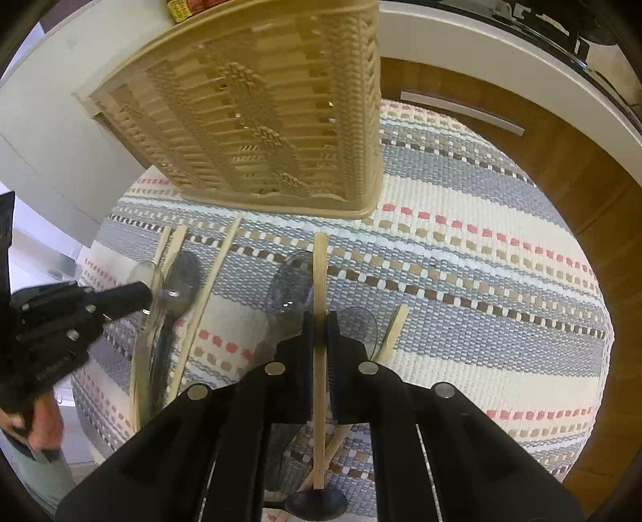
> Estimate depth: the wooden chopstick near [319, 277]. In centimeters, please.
It's 13.4 cm away.
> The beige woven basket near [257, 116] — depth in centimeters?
Close to 9.9 cm.
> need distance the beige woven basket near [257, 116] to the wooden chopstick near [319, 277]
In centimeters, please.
Roughly 8.9 cm in a straight line.
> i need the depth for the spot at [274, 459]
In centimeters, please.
About 12.2 cm from the camera.
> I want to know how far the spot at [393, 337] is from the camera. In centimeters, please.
Approximately 13.9 cm.
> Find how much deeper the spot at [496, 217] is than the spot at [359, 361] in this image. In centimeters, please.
About 6.8 cm.
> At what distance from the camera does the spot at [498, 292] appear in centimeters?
Approximately 13.6 cm.
